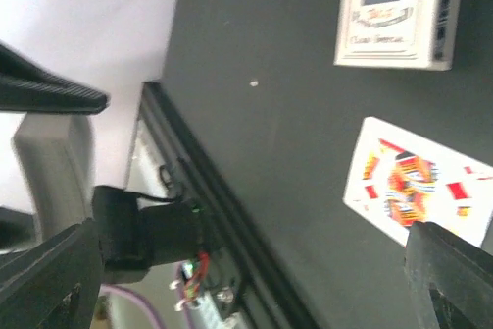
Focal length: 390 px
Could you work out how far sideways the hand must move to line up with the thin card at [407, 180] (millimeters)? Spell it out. right by eighty-nine millimetres
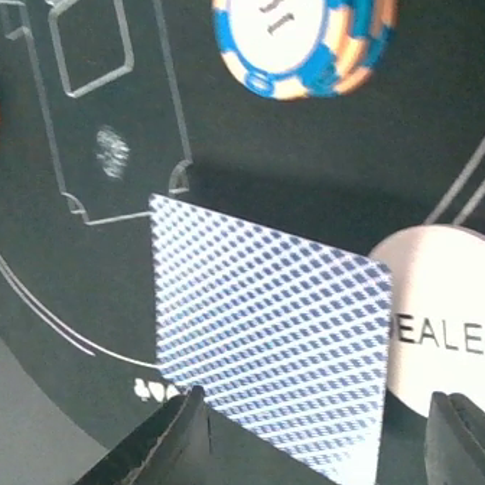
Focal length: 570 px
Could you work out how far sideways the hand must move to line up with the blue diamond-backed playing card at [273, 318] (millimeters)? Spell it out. left by eleven millimetres
